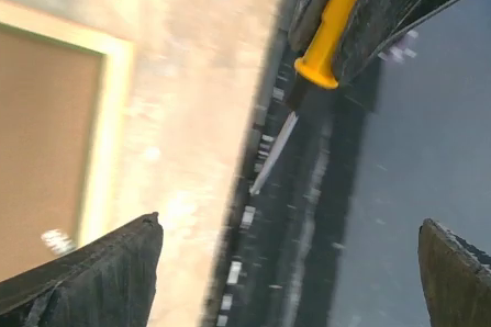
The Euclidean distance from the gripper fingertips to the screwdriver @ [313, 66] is 6 centimeters.
